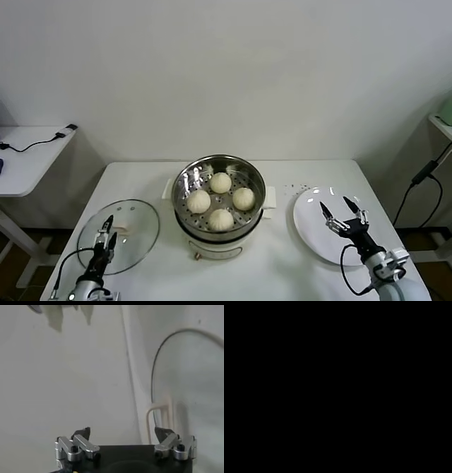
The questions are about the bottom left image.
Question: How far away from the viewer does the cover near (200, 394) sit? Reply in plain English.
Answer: It's about 21.0 centimeters away.

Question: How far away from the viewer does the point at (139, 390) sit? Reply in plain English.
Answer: It's about 52.3 centimeters away.

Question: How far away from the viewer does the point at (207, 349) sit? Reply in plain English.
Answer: It's about 18.5 centimeters away.

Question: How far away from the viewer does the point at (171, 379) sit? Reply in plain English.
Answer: It's about 28.7 centimeters away.

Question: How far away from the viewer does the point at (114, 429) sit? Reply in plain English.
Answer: It's about 62.3 centimeters away.

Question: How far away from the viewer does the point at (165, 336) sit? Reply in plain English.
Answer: It's about 28.4 centimeters away.

